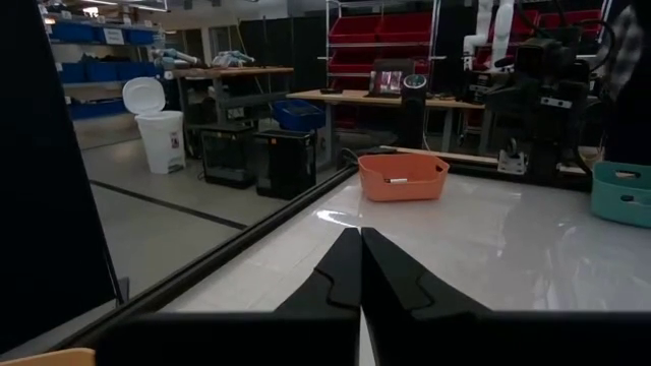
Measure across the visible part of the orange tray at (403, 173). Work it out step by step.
Physical span ~ 15.4 cm
Opposite edges: (360, 179), (446, 175)
Span in pixels = sqrt((446 - 360)**2 + (179 - 175)**2) = 86 px
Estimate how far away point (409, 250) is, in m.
0.44
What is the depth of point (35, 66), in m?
1.10
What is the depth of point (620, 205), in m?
0.49
